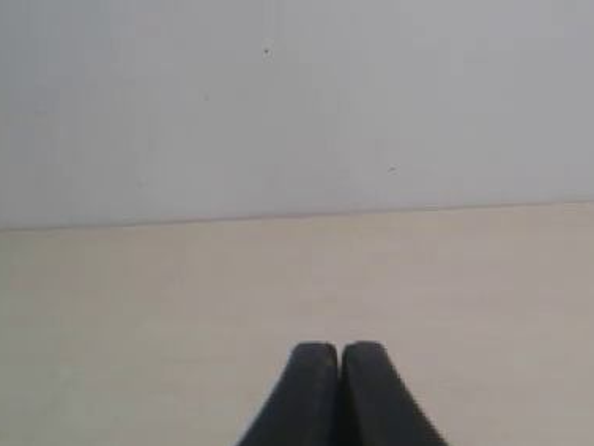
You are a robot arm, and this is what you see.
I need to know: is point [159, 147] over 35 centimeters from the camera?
Yes.
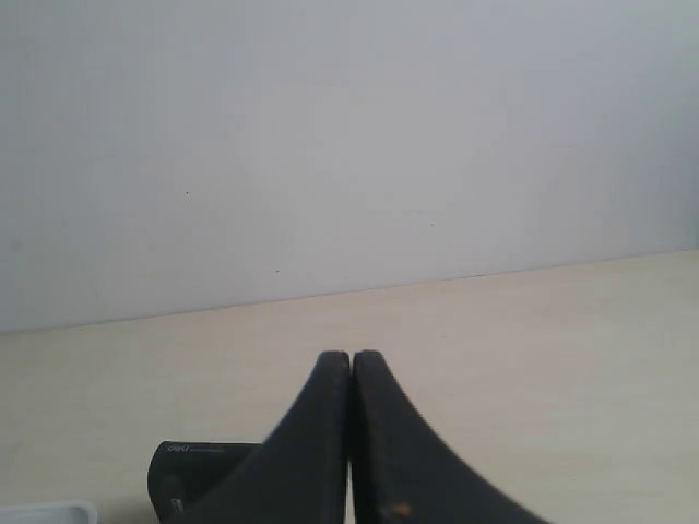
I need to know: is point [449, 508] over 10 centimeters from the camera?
No.
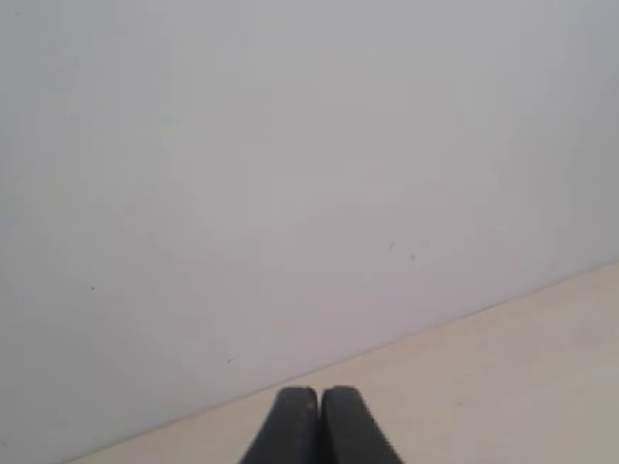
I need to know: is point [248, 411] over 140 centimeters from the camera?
No.
